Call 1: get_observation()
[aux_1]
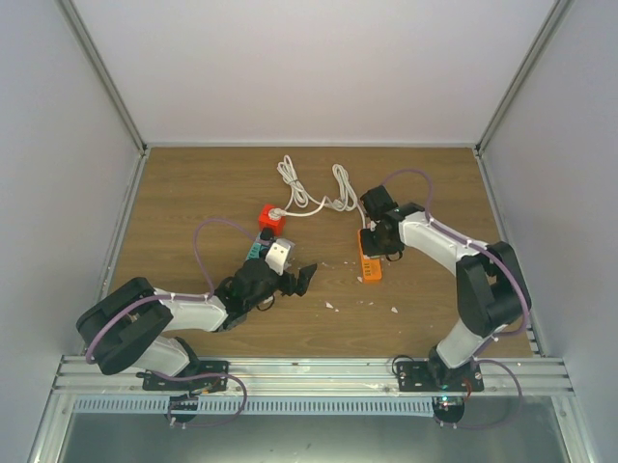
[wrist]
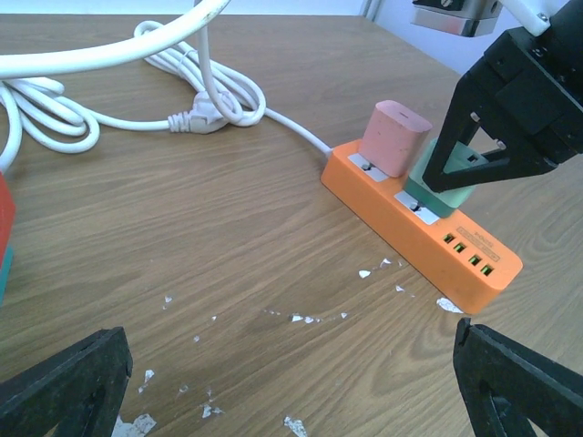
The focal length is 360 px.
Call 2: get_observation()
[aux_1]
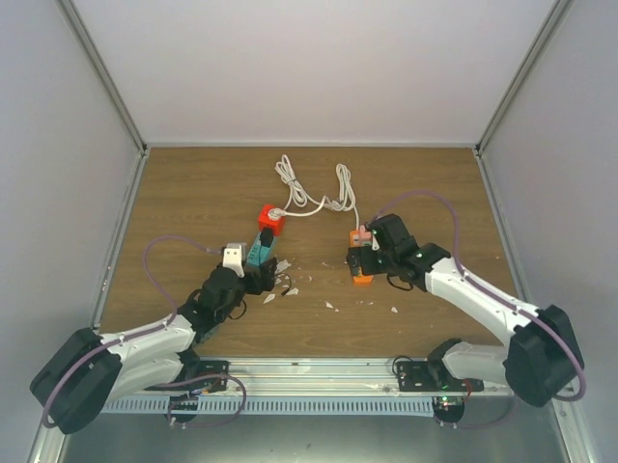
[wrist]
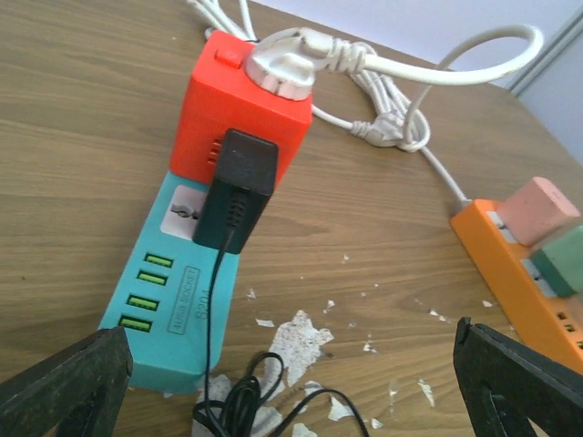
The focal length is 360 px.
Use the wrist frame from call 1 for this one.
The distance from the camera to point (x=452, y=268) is twenty-four centimetres.
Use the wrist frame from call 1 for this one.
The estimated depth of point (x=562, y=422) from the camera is six centimetres.
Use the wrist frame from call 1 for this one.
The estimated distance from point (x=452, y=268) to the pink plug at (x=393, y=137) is ten centimetres.
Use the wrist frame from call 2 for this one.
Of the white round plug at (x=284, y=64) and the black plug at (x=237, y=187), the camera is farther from the white round plug.
